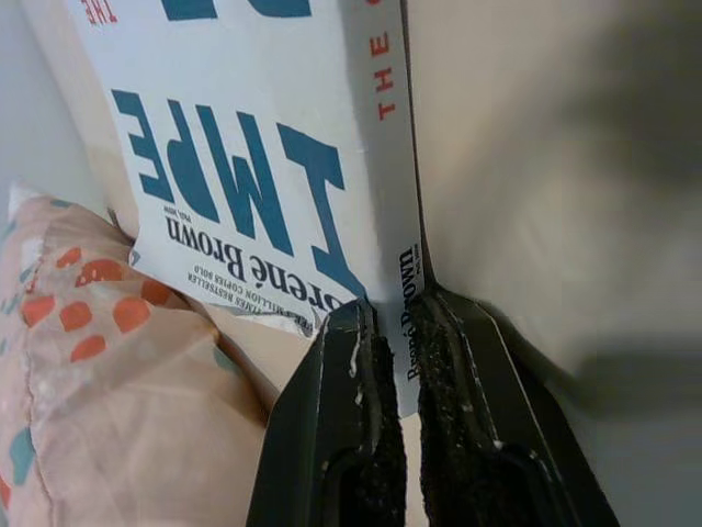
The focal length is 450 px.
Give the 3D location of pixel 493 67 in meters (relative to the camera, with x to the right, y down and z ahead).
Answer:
(0.020, -0.029, 0.066)

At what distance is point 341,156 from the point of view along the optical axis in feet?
0.278

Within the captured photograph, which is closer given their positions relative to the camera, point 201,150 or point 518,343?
point 518,343

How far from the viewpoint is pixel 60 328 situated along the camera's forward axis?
29.6 cm

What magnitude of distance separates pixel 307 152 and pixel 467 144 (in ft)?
0.111

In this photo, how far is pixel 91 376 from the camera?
0.846ft

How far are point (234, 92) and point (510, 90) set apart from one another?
66 millimetres

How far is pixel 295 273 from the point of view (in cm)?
12.4

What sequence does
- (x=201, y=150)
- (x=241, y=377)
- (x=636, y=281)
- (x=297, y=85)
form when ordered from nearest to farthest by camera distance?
(x=636, y=281) < (x=297, y=85) < (x=201, y=150) < (x=241, y=377)

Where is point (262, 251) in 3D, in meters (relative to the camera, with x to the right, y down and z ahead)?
(-0.027, -0.003, 0.133)

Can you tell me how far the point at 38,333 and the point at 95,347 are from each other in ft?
0.210

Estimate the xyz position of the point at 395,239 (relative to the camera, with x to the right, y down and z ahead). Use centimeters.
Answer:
(0.8, -0.5, 9.1)

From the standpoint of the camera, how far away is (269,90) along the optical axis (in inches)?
3.65

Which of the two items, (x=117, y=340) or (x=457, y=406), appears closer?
(x=457, y=406)

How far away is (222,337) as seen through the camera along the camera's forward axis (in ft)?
0.926

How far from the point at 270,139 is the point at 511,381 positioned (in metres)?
0.072

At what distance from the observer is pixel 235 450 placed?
22.1 centimetres

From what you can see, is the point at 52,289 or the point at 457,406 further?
the point at 52,289

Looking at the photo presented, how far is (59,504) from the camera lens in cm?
19.9

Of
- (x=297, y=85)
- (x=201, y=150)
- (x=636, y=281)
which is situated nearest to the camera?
(x=636, y=281)

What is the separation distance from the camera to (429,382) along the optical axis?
75 mm

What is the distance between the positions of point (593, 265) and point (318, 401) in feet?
0.151
